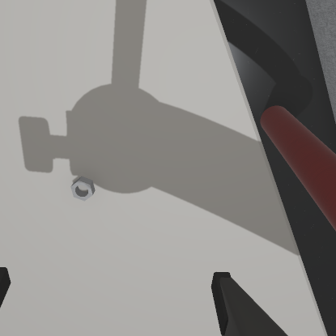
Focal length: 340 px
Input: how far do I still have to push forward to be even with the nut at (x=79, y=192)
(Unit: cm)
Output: 8.8 centimeters.
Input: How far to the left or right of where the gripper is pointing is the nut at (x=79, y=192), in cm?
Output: 2.9 centimeters to the left.
